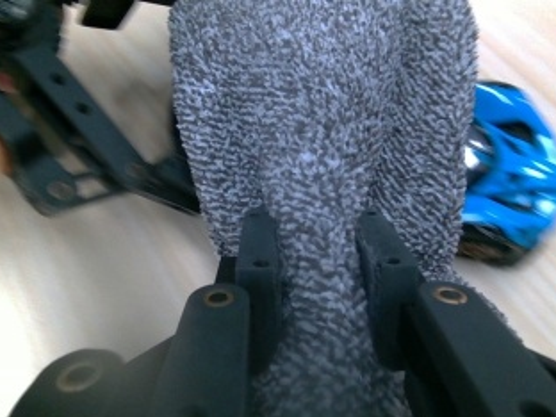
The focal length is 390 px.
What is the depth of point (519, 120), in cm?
14.7
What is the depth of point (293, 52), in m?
0.10
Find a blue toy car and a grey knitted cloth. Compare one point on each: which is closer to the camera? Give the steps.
Blue toy car: at (519, 179), depth: about 14.0 cm
Grey knitted cloth: at (325, 84), depth: about 9.6 cm
Depths: 9.6 < 14.0
Closer to the camera: grey knitted cloth
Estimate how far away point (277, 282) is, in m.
0.07
